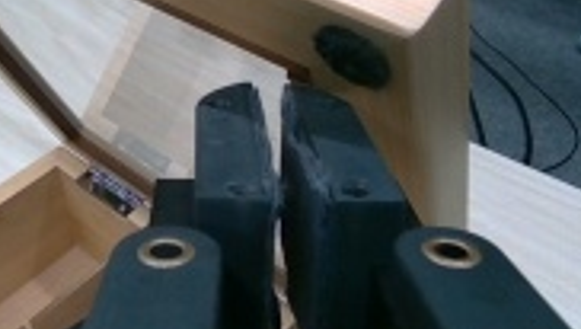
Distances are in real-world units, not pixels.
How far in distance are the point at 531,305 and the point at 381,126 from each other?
4.0 centimetres

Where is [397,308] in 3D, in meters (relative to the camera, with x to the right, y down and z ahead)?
(0.010, 0.014, 0.071)

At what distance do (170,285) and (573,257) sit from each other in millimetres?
398

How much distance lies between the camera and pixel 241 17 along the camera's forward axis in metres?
0.103

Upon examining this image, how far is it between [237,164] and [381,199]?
18 millimetres

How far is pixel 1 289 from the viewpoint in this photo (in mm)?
365

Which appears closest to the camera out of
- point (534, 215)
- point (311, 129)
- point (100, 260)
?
point (311, 129)

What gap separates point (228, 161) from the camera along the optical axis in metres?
0.083

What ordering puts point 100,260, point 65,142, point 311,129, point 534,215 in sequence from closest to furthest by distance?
point 311,129
point 65,142
point 100,260
point 534,215

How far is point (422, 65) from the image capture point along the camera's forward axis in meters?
0.087

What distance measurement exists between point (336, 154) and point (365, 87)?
1.6 cm

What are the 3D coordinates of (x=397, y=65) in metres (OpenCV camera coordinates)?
(0.013, -0.012, 0.086)

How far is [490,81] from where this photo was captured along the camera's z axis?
1560mm

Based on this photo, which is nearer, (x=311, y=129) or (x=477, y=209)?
(x=311, y=129)

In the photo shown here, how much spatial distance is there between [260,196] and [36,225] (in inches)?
12.44

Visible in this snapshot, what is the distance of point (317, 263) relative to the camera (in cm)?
7.8

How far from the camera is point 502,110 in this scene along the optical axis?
1491 millimetres

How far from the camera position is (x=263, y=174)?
81mm

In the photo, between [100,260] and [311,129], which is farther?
[100,260]

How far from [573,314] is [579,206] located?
0.083 m

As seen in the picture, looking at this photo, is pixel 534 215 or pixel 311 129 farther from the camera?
pixel 534 215

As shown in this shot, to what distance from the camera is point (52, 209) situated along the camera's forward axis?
1.199ft

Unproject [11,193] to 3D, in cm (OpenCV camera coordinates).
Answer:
(-14.0, 1.5, 33.7)
